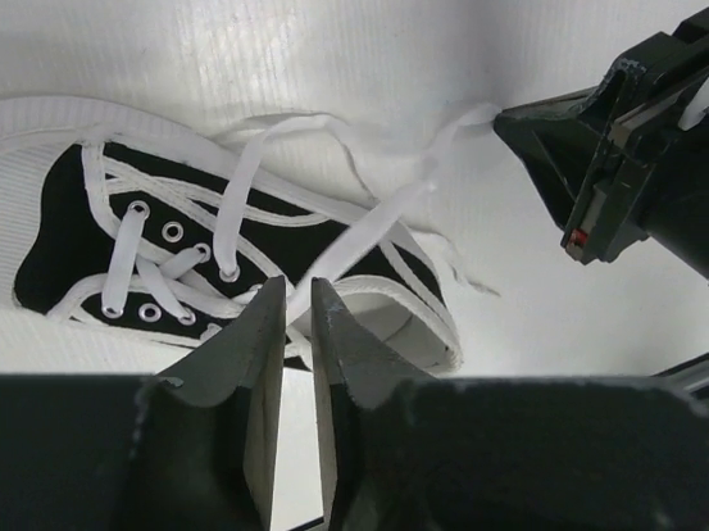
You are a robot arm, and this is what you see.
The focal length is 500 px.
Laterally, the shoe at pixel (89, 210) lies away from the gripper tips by 9.3 centimetres to the left.
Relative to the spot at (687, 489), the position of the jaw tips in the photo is higher.
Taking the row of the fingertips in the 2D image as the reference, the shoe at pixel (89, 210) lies above it.
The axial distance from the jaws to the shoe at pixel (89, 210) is 7.1 centimetres.
